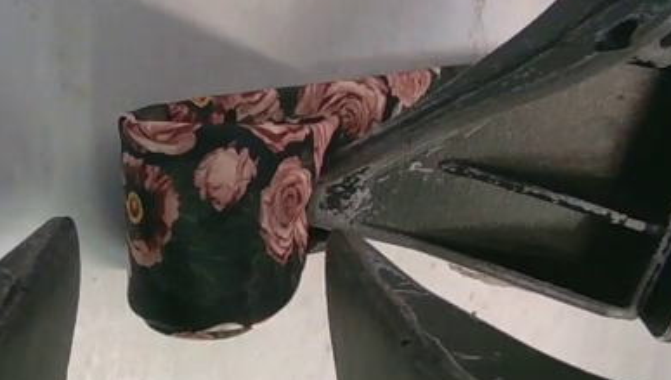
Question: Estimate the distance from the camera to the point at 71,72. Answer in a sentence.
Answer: In this image, the depth of the point at 71,72 is roughly 15.2 cm.

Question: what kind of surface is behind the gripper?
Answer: it's a plain, pale whitish-grey surface.

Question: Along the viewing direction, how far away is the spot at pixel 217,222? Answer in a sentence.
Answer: The distance from the camera to the spot at pixel 217,222 is 14.0 cm.

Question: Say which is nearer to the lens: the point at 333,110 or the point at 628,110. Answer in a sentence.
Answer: Between the point at 333,110 and the point at 628,110, the one that comes first in depth is the point at 628,110.

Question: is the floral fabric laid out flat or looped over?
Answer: it's looped over on itself.

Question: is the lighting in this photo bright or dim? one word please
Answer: dim

